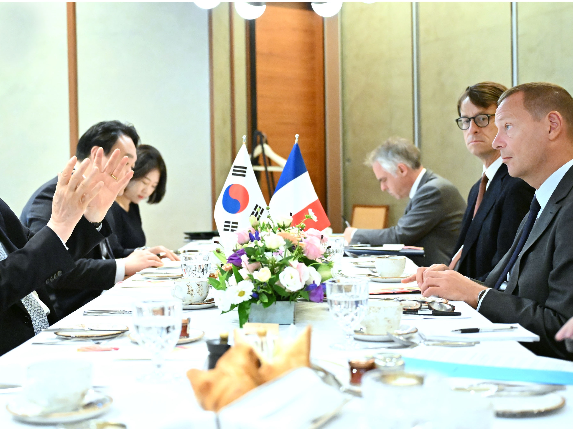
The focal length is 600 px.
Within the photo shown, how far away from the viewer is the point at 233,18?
651 cm

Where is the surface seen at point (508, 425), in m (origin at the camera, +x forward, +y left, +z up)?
(0.86, -0.31, -0.30)

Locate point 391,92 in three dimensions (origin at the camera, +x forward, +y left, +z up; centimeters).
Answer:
(659, -114, 133)

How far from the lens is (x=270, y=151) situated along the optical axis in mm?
6331

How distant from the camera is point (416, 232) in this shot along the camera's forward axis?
4.02 metres

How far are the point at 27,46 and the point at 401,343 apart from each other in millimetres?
5091

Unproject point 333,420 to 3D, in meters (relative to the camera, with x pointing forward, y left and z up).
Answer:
(0.90, -0.07, -0.31)

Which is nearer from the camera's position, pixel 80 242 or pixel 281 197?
pixel 80 242

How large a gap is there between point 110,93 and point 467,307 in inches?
184

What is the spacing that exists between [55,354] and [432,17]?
5735mm

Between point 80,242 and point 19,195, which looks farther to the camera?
point 19,195

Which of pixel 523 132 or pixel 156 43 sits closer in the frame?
pixel 523 132

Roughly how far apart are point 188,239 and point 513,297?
3.61m

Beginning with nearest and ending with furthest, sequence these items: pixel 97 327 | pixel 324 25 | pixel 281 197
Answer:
pixel 97 327, pixel 281 197, pixel 324 25

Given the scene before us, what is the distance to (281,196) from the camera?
256 centimetres

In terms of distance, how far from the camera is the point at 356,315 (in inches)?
51.5

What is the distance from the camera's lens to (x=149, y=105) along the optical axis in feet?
19.1

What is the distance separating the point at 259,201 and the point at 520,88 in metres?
1.04

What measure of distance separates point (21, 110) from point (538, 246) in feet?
15.6

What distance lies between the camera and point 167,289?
2.22 metres

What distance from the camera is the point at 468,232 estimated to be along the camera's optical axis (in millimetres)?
2936

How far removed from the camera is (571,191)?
1.83 metres

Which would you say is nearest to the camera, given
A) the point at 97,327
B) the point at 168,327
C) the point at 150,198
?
the point at 168,327
